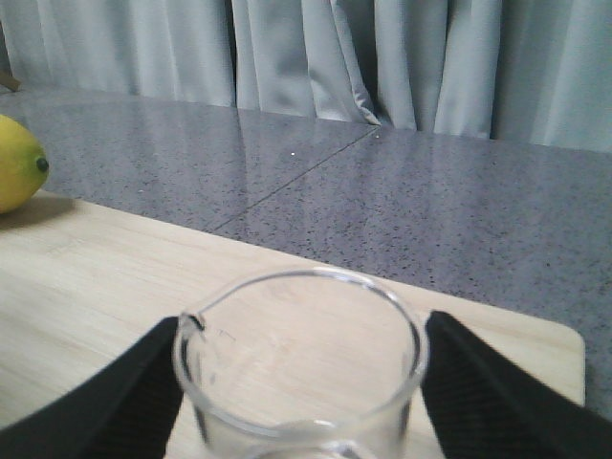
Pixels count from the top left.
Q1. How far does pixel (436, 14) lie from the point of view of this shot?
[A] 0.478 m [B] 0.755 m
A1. [A] 0.478 m

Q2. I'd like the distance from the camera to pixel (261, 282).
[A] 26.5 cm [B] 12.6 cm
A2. [B] 12.6 cm

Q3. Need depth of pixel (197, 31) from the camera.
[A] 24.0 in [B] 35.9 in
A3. [A] 24.0 in

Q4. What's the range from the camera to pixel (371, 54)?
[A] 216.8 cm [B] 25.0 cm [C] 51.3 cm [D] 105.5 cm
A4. [C] 51.3 cm

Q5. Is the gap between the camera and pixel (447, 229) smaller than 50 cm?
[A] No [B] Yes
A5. [B] Yes

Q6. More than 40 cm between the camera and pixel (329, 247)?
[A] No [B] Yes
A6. [A] No

